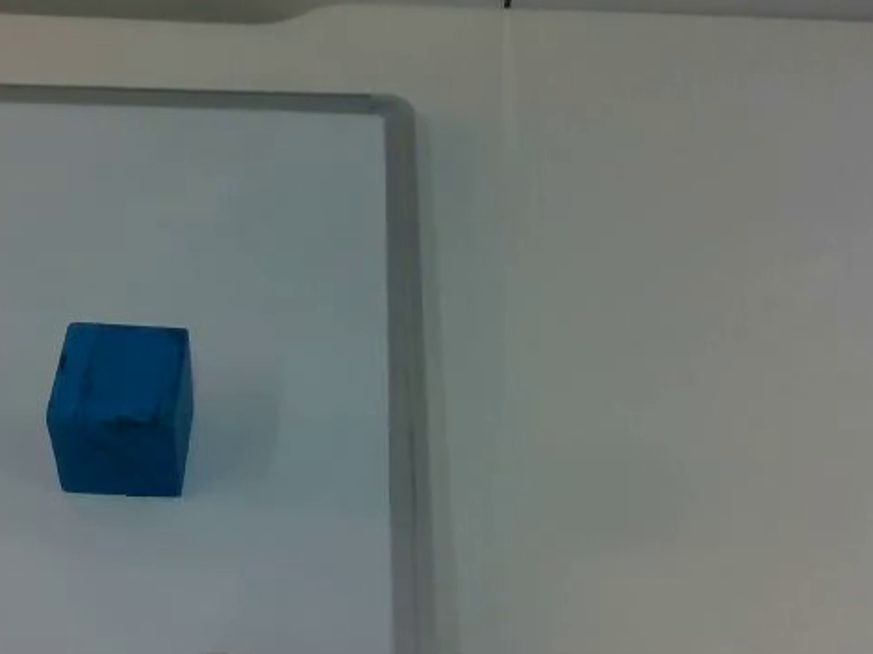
the blue cube near <123, 408>_width:
5.8 centimeters
the blue cube near <123, 408> range from camera:
42.6 centimeters
